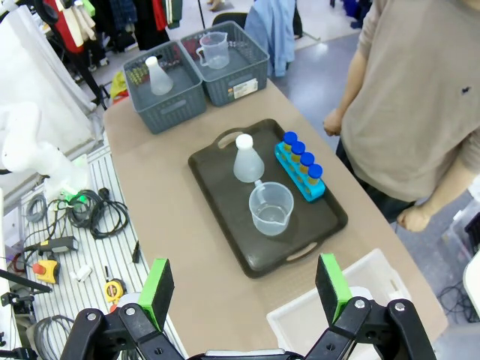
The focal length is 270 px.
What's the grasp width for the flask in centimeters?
6.3

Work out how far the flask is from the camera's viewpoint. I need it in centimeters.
66.0

